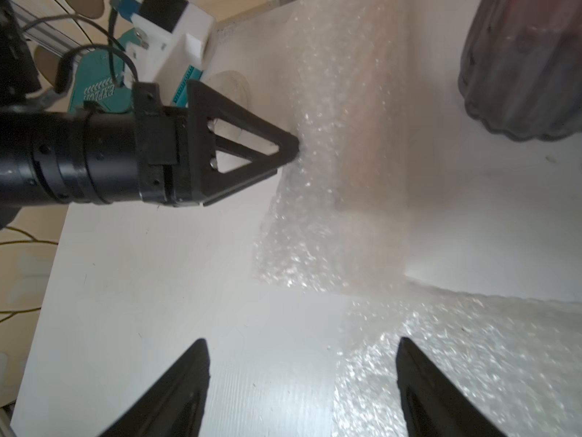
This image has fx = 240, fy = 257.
gripper move toward the bare pink ribbed vase seen at (x=549, y=75) (mm; use signs: + is right and down and forward): +137, -92, +90
the flat bubble wrap sheet seen at (x=511, y=359) left-right relation to gripper: right
the flat bubble wrap sheet seen at (x=511, y=359) forward distance from tips along the gripper's axis (mm): 44
